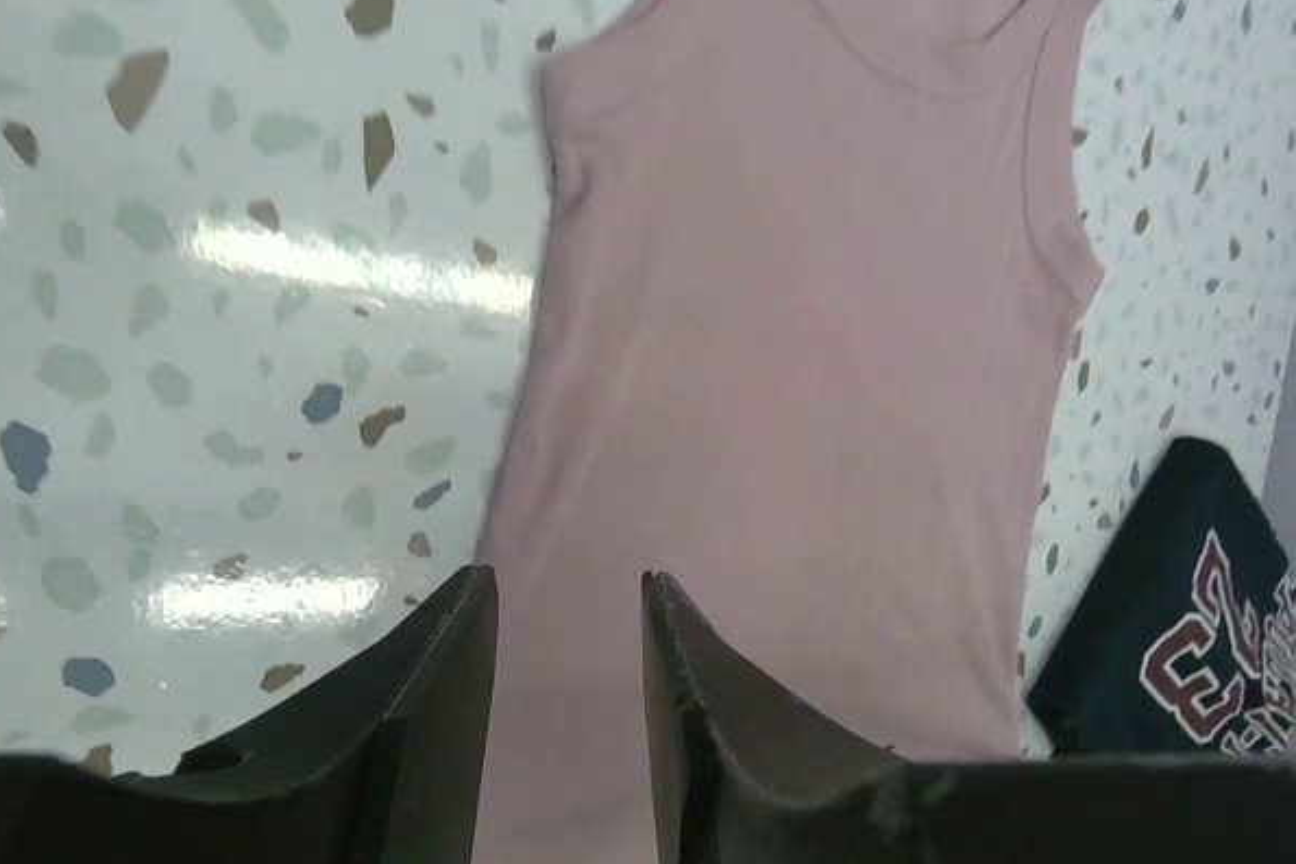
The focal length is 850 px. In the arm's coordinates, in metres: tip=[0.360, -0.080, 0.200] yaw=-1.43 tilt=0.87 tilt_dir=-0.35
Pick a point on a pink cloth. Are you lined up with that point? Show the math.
Pink cloth: at (824, 273)
Where the gripper would land if lowered straight down: (335, 465)
Error right in the picture ≈ 0.232 m
Error up in the picture ≈ 0.080 m
Picture right, in the arm's axes = (cos(yaw), sin(yaw)) = (cos(-1.43), sin(-1.43)) = (0.140, -0.990)
Picture up, in the arm's axes = (-sin(yaw), cos(yaw)) = (0.990, 0.140)
Move = error right * picture right + error up * picture up = 0.232 * (0.140, -0.990) + 0.080 * (0.990, 0.140) = (0.112, -0.218) m
Goal = tip + move = (0.360, -0.080) + (0.112, -0.218) = (0.472, -0.298) m
Distance to move = sqrt(0.112^2 + (-0.218)^2) = 0.245 m
Lined up (within 0.02 m)? 0.245 >= 0.02, so no
